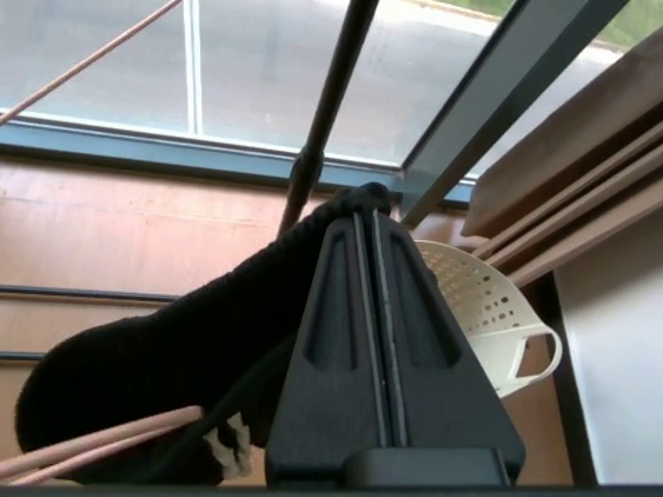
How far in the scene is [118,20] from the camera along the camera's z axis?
3.098 feet

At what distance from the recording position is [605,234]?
1015 mm

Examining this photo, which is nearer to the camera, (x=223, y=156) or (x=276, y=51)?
(x=276, y=51)

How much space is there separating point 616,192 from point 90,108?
1331 millimetres

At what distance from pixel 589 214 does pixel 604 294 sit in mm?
331

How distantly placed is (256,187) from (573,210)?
2.875 ft

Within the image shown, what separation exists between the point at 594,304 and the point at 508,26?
831mm

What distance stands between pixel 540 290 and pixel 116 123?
4.652 ft

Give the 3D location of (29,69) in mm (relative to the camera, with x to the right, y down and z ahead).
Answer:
(-742, -440, 1074)

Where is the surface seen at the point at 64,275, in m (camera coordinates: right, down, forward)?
(-0.685, 0.069, 1.124)

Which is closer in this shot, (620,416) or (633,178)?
(633,178)

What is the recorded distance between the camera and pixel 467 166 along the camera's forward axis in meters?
1.13

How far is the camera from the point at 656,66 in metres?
0.80

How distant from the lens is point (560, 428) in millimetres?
1355

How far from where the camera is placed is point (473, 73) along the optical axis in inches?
40.61

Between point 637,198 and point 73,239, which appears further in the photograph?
point 73,239

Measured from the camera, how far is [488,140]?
1018 millimetres

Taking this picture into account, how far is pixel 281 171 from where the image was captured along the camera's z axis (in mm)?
1362

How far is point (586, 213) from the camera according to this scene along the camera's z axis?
1.05m

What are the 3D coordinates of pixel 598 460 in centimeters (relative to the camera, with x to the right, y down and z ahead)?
(74.5, 59.2, 122.3)

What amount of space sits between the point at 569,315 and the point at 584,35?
2.955 feet
